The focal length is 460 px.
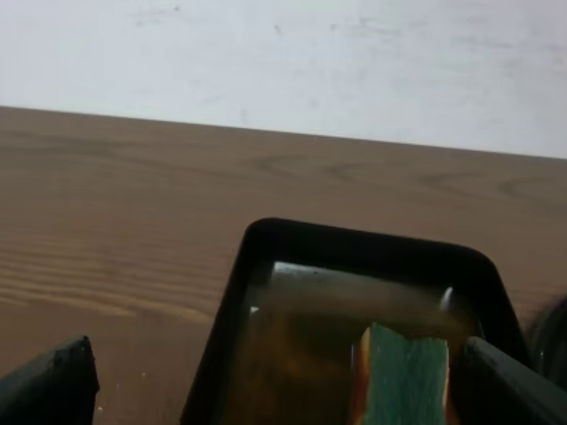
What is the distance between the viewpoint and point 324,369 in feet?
0.956

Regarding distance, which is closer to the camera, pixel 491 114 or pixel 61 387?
pixel 61 387

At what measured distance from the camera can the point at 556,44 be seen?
0.534 metres

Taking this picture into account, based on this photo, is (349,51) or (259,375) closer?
(259,375)

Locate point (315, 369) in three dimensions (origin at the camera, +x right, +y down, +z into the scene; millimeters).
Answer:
(20, 99, 291)

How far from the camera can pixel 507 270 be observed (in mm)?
398

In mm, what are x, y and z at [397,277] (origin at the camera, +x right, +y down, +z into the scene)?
(90, 52, 367)

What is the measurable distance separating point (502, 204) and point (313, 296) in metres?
0.271

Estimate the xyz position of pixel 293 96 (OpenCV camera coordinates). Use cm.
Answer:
(1.2, -14.8, 57.7)

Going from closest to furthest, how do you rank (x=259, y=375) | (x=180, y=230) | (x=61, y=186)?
1. (x=259, y=375)
2. (x=180, y=230)
3. (x=61, y=186)

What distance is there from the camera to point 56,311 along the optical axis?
314mm

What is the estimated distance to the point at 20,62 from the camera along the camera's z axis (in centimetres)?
56.7

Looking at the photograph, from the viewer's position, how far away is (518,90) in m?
0.565

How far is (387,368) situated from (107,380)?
0.165 m

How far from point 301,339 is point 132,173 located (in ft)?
0.901

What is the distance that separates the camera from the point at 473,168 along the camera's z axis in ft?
1.857

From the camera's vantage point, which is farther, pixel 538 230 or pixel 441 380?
pixel 538 230

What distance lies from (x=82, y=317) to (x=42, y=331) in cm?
2.5

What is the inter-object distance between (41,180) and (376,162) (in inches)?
14.62

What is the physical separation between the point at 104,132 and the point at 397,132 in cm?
37.4

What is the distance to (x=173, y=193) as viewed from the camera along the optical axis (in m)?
0.456

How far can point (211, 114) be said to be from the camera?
1.956 ft

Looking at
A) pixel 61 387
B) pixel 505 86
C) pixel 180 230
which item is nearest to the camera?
pixel 61 387
